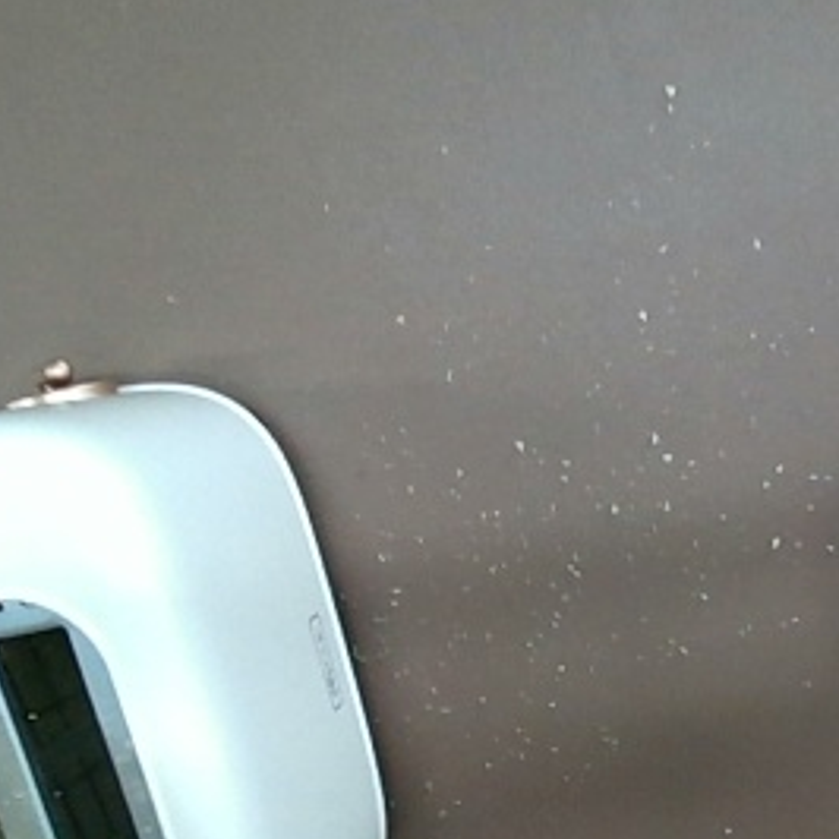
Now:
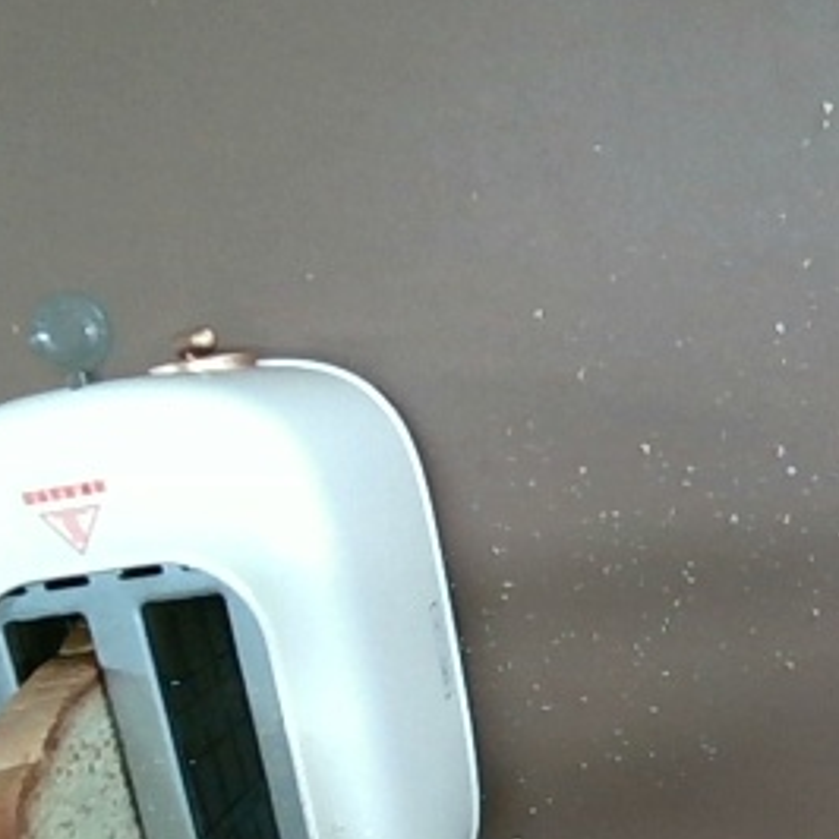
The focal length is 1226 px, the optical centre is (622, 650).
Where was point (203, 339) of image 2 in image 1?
[58, 370]
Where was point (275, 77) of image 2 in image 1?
[118, 101]
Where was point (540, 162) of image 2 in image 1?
[390, 167]
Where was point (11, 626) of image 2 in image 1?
out of view
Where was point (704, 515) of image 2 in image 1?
[585, 508]
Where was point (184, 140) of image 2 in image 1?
[33, 171]
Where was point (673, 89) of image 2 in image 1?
[515, 85]
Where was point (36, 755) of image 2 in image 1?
out of view
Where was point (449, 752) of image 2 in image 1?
[339, 762]
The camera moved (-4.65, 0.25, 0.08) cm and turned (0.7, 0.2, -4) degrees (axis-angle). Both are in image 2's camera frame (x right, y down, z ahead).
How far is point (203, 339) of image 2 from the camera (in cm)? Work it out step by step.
Same point in image 1: (58, 370)
Lens distortion: small
Corrected for the turn = (58, 370) rotated by (-0.7, -0.2, 4) degrees = (75, 347)
Parallax in x = 75 - 203 = -128 px
Pixels from centre = 75 - 622 = -547 px
Depth = (focal length * move right - pixels from centre * move ahead) / parallax = (1226 * (-4.65) - (-547) * 0.08) / (-128) = (-5700.9 - (-43.76)) / (-128) = -5657.14 / (-128) = 44.2 cm
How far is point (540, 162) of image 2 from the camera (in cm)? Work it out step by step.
Same point in image 1: (390, 167)
Lens distortion: small
Corrected for the turn = (390, 167) rotated by (-0.7, -0.2, 4) degrees = (420, 169)
Parallax in x = 420 - 540 = -120 px
Pixels from centre = 420 - 622 = -202 px
Depth = (focal length * move right - pixels from centre * move ahead) / parallax = (1226 * (-4.65) - (-202) * 0.08) / (-120) = (-5700.9 - (-16.16)) / (-120) = -5684.74 / (-120) = 47.4 cm
